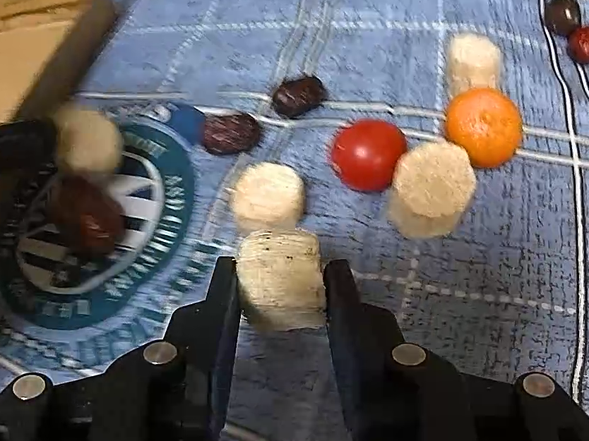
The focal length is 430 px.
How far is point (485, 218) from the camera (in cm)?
15.8
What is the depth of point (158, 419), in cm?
6.4
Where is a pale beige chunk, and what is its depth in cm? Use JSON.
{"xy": [434, 181], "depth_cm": 14.9}
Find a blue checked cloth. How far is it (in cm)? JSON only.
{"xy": [575, 261], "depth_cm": 13.7}
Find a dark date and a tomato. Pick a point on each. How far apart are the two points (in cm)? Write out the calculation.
Dark date: at (231, 133), depth ≈ 19.9 cm
Tomato: at (364, 156), depth ≈ 16.2 cm
Difference across the image ≈ 5.5 cm
Depth difference = 19.9 - 16.2 = 3.7 cm
Total distance = √(difference across the image² + depth difference²) = √(5.5² + 3.7²) = 6.6 cm
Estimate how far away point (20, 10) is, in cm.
31.9
